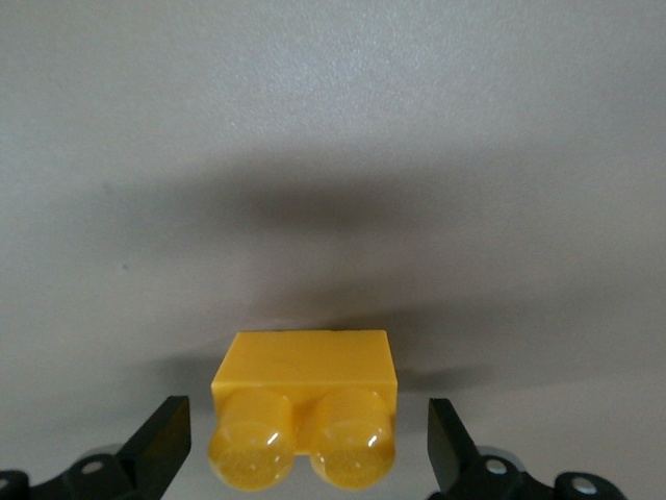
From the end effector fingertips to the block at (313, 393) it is 3 cm.
